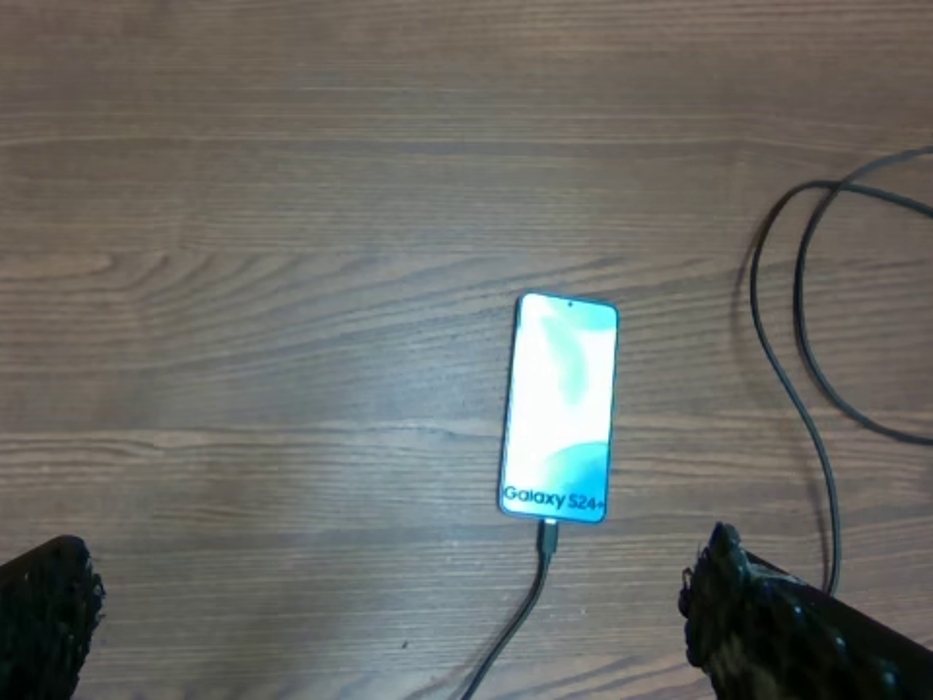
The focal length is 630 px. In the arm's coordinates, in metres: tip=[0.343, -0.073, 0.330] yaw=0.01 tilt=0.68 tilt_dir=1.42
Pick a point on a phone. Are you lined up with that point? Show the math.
Phone: pixel (560, 405)
Going straight down, the gripper lands at: (336, 508)
Offset right in the picture ≈ 0.155 m
Offset up in the picture ≈ 0.072 m
Picture right, in the arm's axes = (cos(yaw), sin(yaw)) = (cos(0.01), sin(0.01)) = (1.000, 0.010)
Picture up, in the arm's axes = (-sin(yaw), cos(yaw)) = (-0.010, 1.000)
Move = offset right × picture right + offset up × picture up = 0.155 × (1.000, 0.010) + 0.072 × (-0.010, 1.000) = (0.154, 0.074) m
Goal = tip + move = (0.343, -0.073) + (0.154, 0.074) = (0.497, 0.001) m
Length of the move = √(0.154² + 0.074²) = 0.171 m
Lined up (within 0.02 m)? 0.171 ≥ 0.02, so no
